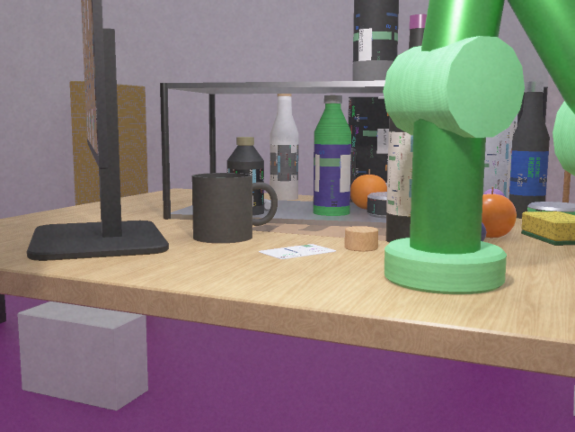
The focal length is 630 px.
Measured from the camera, the cylinder at [361, 238] is 80.0cm away.
Between the mug at [226, 207] and pixel [129, 208], the lens is nearest to the mug at [226, 207].
Of the two, the bottle at [331, 161] and pixel [437, 98], the farther is the bottle at [331, 161].
The estimated depth of pixel [570, 62] from the camera is 58.9cm.
Seen from the camera, pixel [479, 157] lies at a depth of 61.6cm.
